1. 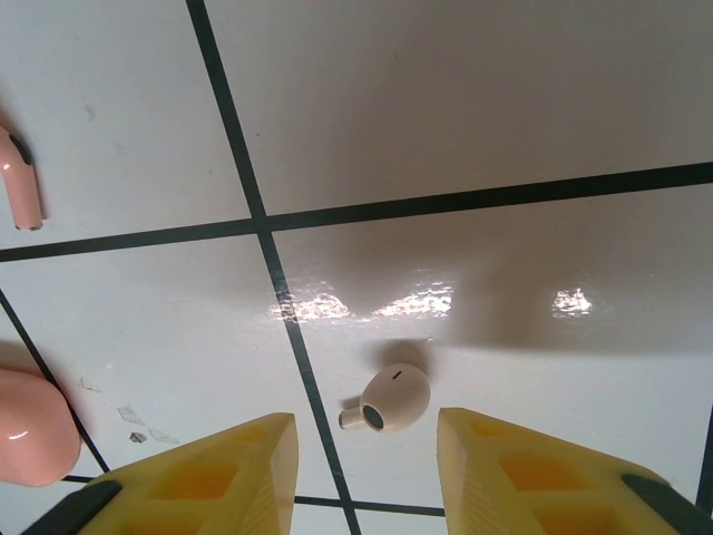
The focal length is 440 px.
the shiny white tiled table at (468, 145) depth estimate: 3.4 in
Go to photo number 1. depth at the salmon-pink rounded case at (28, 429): 5.6 in
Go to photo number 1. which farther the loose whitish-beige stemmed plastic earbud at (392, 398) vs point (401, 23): The loose whitish-beige stemmed plastic earbud at (392, 398)
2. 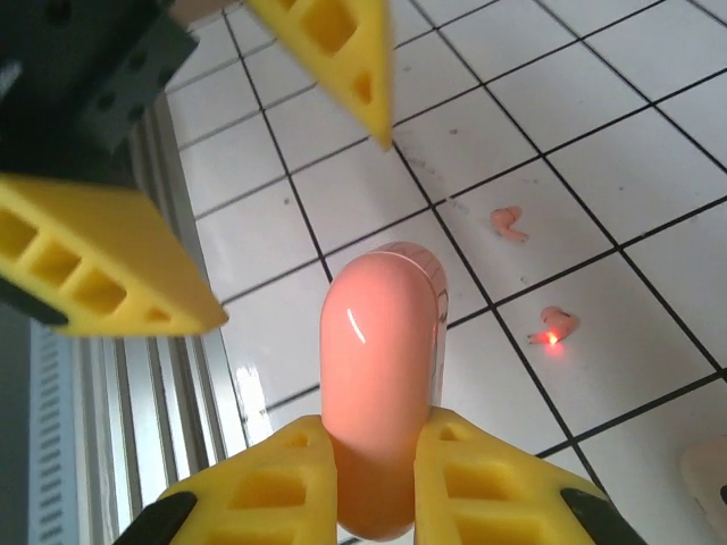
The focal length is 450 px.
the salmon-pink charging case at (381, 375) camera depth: 3.0 in
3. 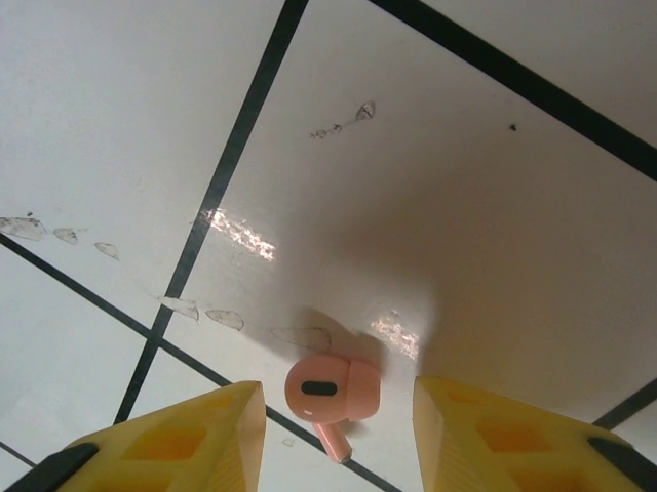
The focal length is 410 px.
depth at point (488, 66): 2.7 in
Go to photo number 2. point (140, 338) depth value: 14.8 in
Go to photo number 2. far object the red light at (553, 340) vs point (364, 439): The red light at (553, 340)
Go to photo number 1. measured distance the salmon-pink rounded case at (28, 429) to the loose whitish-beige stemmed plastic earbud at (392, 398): 4.8 in
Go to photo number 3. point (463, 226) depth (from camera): 3.1 in
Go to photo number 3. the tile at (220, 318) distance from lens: 4.1 in
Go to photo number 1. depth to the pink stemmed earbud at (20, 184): 4.4 in
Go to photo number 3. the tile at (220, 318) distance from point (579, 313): 3.2 in
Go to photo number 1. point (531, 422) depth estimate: 4.5 in
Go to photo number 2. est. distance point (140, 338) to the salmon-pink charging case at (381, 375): 14.0 in
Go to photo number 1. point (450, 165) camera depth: 3.5 in
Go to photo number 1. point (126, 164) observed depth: 4.2 in
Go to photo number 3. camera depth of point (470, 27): 2.6 in
